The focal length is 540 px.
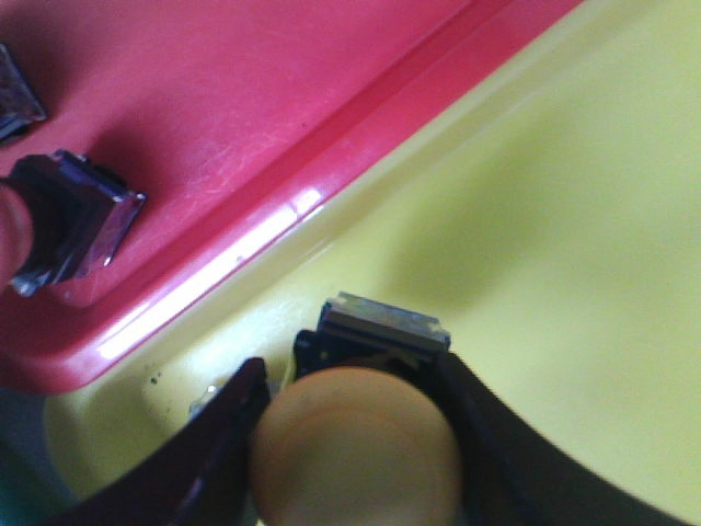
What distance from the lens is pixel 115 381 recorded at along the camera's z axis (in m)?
0.196

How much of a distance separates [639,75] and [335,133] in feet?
0.365

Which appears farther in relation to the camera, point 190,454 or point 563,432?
point 563,432

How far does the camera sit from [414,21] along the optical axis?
19.2cm

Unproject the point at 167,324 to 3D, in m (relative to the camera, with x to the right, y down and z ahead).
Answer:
(-0.061, 0.025, 0.184)

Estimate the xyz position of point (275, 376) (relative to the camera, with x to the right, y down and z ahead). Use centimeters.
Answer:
(-2.9, 5.1, 21.7)

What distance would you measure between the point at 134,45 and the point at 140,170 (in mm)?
45

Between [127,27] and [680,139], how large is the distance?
204 mm

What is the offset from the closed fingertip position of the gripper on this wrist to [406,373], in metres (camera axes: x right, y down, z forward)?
(0.010, -0.005, 0.000)

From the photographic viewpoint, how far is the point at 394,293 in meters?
0.209

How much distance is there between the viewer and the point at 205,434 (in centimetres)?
8.2

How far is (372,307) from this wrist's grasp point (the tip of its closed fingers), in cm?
3.3

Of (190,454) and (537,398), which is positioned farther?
(537,398)

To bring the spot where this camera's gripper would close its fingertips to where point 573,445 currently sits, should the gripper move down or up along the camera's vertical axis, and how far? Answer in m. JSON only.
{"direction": "down", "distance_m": 0.045}

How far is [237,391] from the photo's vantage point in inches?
3.76

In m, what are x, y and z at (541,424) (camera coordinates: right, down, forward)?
(0.077, 0.069, 0.214)

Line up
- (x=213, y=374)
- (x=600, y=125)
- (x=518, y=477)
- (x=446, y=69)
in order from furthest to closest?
1. (x=213, y=374)
2. (x=600, y=125)
3. (x=446, y=69)
4. (x=518, y=477)

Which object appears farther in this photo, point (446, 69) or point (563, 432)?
point (563, 432)

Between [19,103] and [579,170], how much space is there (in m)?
0.201

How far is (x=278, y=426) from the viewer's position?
89 mm

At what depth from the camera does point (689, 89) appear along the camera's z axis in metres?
0.193

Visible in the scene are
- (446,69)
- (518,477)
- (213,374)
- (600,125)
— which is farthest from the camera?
(213,374)

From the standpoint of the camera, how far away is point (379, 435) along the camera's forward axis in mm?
86

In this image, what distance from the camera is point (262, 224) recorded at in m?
0.176

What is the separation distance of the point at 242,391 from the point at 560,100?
15.9 cm

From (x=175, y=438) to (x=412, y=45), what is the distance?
158 millimetres

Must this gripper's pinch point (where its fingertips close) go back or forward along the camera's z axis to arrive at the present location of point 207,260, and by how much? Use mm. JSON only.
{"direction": "forward", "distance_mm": 63}
